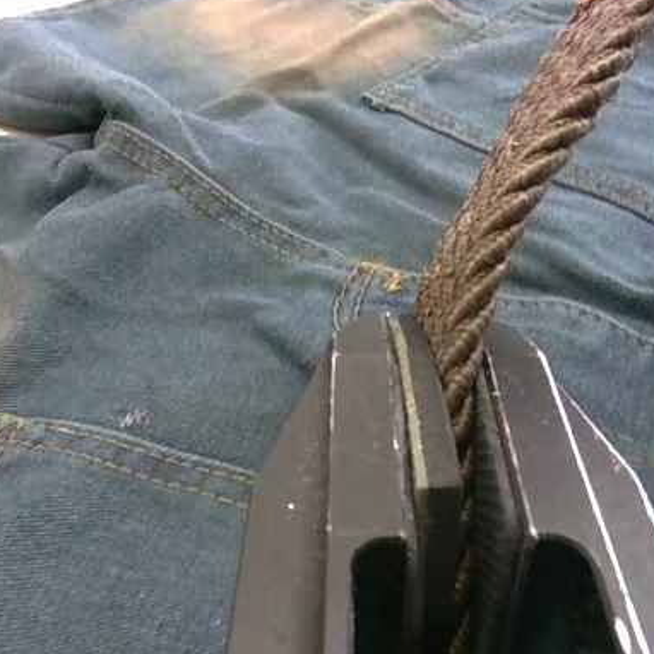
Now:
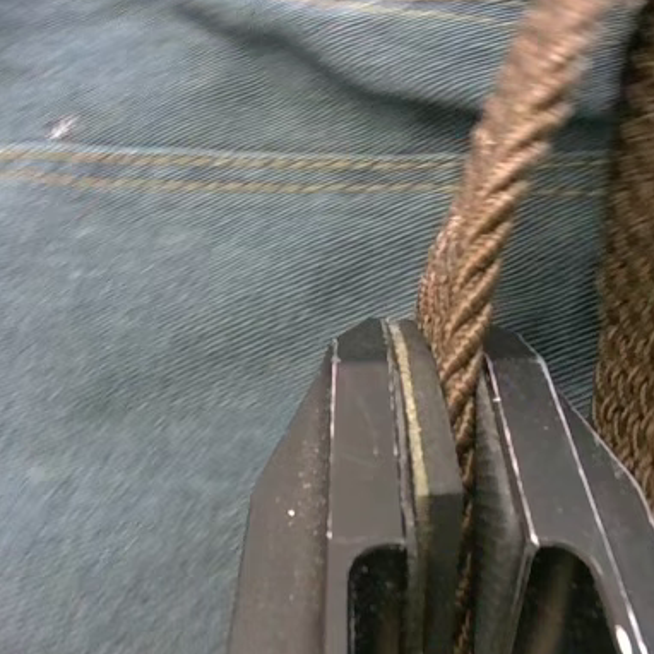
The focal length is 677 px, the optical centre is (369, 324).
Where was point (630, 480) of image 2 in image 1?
on the gripper
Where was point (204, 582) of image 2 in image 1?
out of view
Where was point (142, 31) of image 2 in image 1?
[223, 346]
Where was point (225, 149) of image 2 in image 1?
hidden
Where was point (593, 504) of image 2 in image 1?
on the gripper
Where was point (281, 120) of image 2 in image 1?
hidden
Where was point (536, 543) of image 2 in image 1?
on the gripper
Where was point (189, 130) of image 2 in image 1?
[248, 449]
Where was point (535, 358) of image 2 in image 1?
on the gripper
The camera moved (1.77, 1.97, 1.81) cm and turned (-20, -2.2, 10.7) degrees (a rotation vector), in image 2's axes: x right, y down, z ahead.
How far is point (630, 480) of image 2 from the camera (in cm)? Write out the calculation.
In image 1: it moves with the camera, so can't triangulate
Depth by eye ≈ 6.4 cm
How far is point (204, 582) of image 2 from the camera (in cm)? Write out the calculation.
In image 1: out of view, so can't triangulate
Depth by eye ≈ 11.0 cm
